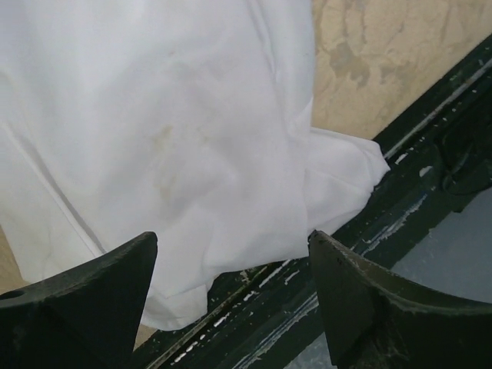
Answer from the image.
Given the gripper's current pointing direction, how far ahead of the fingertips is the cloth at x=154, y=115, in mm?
76
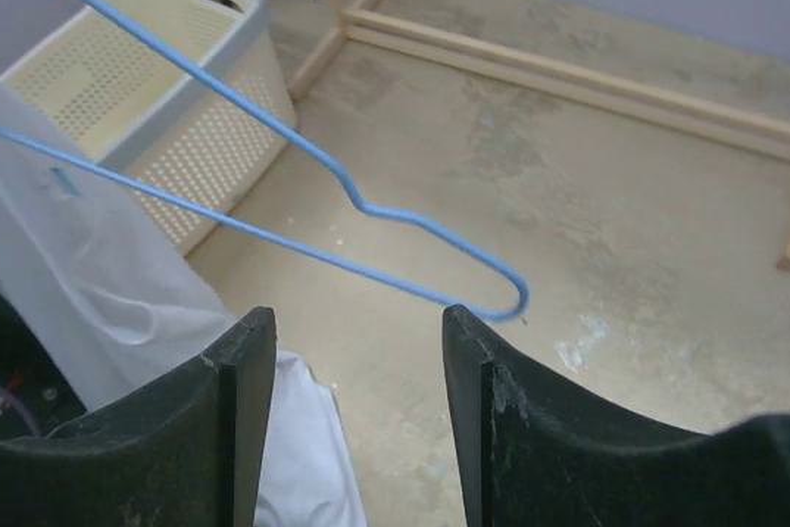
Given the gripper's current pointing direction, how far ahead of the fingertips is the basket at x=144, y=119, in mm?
340
